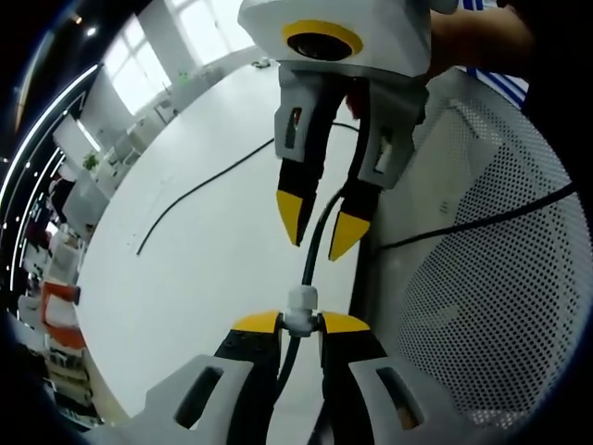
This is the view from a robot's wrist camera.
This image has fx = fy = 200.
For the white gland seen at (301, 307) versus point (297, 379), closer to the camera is the white gland seen at (301, 307).
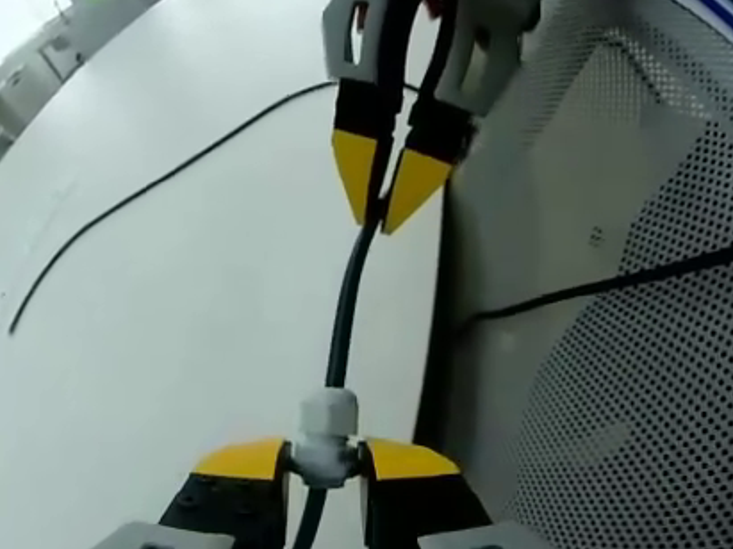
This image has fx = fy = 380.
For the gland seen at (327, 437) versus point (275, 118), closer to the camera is the gland seen at (327, 437).
